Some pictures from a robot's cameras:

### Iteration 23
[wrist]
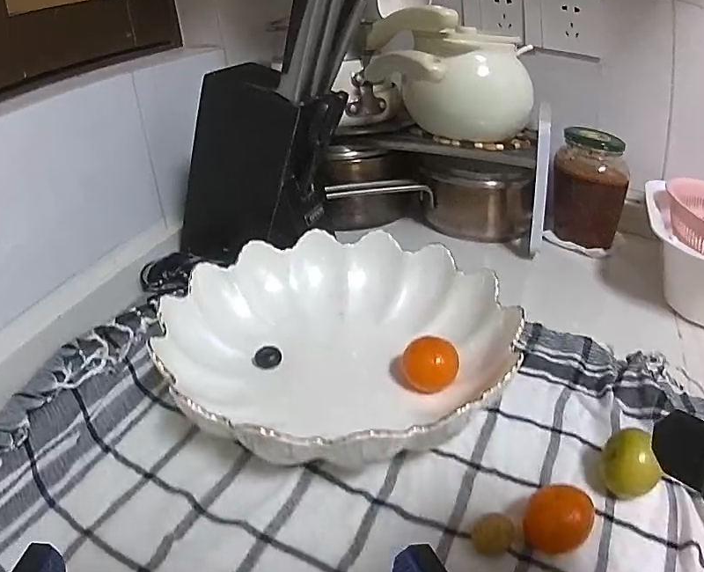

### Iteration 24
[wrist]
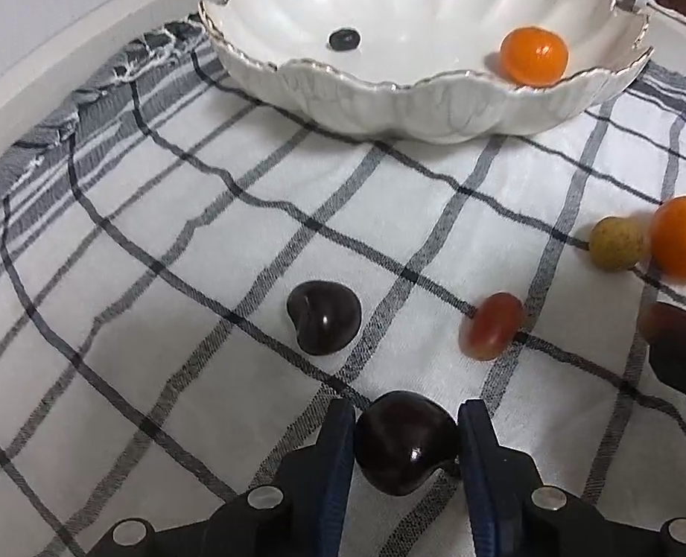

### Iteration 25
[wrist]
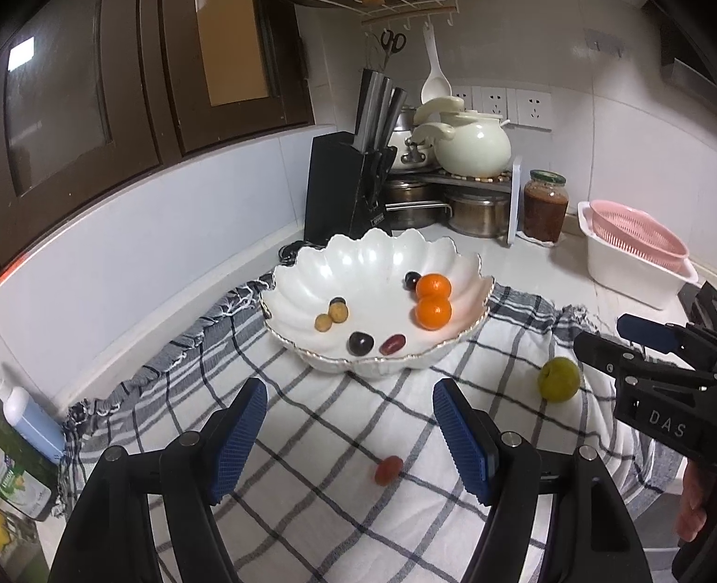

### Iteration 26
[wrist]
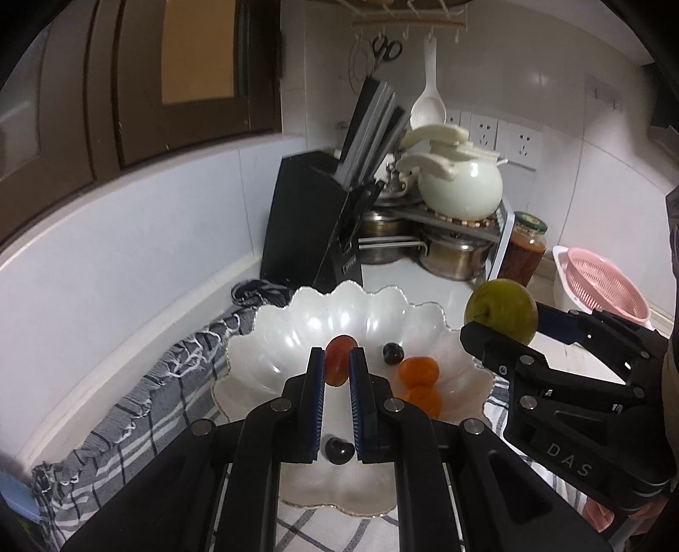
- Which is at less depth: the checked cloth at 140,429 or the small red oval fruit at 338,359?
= small red oval fruit
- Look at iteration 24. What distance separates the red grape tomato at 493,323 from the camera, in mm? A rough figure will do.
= 164
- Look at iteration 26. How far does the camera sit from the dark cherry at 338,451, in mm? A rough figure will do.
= 212
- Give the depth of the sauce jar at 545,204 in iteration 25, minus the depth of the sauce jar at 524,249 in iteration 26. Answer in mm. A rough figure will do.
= 68
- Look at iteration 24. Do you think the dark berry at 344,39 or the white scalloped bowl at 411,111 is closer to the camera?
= white scalloped bowl
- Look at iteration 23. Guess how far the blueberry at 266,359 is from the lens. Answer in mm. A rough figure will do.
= 436
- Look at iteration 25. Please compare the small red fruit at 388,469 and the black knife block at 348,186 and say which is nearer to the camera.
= small red fruit
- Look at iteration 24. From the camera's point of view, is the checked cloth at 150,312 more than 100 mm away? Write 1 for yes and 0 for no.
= 1
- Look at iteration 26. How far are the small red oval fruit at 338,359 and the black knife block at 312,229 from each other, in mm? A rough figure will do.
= 240
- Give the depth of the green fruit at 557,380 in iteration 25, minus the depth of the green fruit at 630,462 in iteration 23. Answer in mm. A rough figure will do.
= -94
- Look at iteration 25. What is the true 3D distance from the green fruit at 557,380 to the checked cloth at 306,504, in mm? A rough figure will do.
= 257
